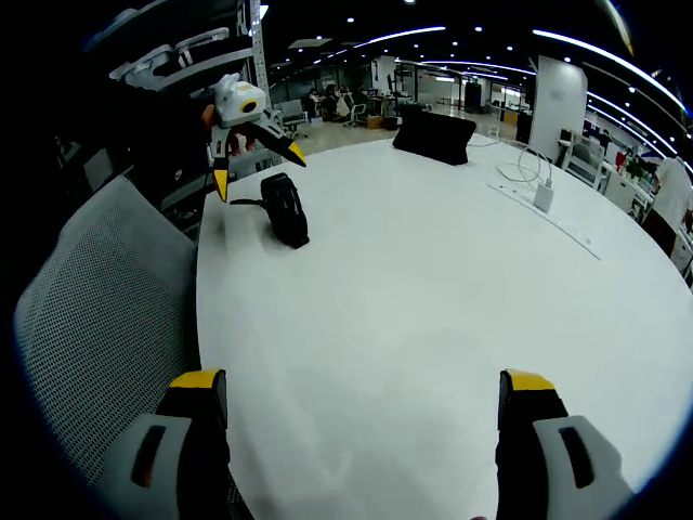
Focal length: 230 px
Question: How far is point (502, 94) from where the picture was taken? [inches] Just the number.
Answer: 134.6

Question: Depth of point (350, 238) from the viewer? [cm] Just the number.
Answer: 31.8

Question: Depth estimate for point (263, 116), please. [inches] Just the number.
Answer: 11.9

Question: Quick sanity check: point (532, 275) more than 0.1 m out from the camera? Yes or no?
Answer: yes

